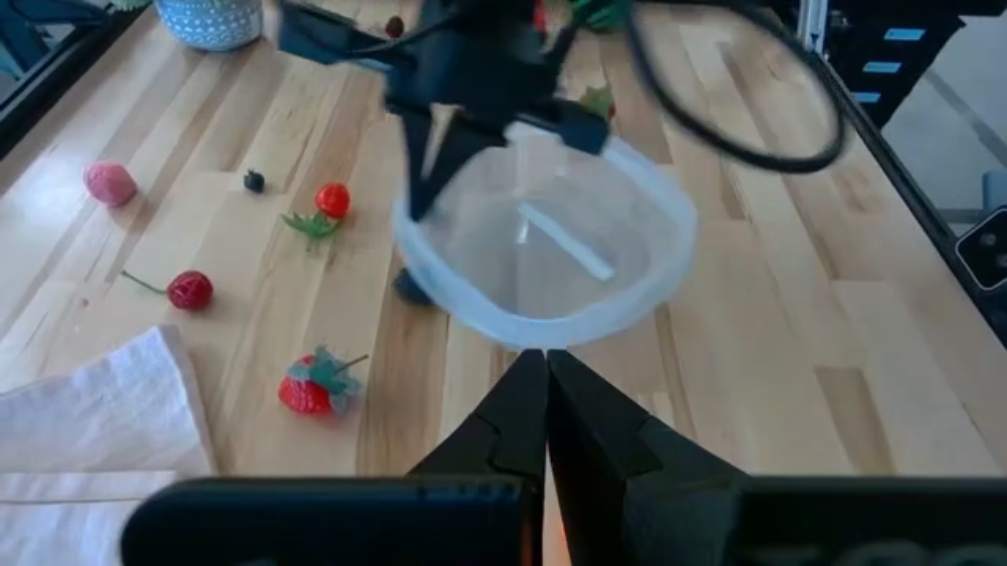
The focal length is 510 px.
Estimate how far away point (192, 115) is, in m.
0.448
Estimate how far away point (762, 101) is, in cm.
49.8
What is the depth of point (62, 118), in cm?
43.7
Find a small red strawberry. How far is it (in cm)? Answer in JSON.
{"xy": [317, 392], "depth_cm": 27.4}
